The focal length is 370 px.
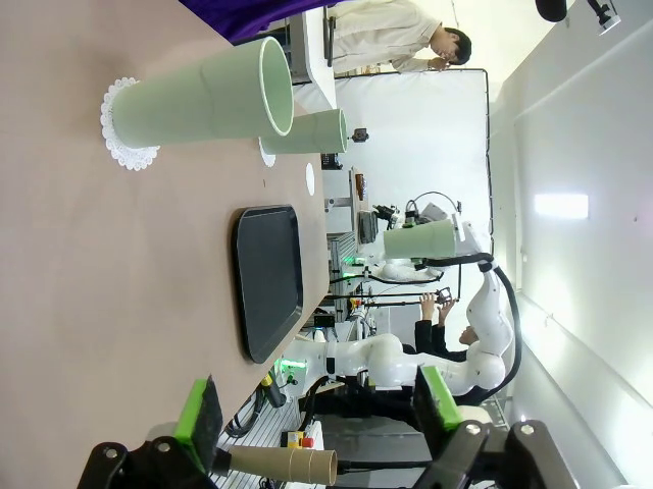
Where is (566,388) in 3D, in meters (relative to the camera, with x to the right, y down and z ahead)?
(2.103, 1.185, 2.530)

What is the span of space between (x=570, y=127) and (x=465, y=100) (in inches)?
48.68

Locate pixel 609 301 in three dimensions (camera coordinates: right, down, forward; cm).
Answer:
(201.7, 35.3, 202.0)

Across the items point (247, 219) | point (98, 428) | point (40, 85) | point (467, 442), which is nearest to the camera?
point (467, 442)

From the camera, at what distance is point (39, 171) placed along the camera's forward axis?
0.704 ft

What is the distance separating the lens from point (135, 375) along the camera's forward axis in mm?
315

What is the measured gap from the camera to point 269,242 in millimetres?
719

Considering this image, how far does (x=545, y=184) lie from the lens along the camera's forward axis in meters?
3.031

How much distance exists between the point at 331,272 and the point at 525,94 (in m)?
2.768

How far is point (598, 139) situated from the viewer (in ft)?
6.678

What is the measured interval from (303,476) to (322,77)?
4.651ft

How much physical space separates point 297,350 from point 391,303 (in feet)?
5.780

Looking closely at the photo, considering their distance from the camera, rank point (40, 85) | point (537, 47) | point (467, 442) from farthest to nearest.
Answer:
point (537, 47), point (40, 85), point (467, 442)

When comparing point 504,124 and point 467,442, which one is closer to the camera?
point 467,442

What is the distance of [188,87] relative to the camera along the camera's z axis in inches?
10.41

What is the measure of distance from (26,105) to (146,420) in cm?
30.9

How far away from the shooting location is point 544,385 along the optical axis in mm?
3006

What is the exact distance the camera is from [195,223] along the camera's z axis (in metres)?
0.450

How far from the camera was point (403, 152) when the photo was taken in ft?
11.664

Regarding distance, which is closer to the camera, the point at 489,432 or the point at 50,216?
the point at 489,432

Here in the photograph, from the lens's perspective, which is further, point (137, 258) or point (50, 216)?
point (137, 258)

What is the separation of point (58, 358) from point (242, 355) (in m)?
0.358

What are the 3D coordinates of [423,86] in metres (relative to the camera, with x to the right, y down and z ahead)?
(1.032, -1.662, 3.388)
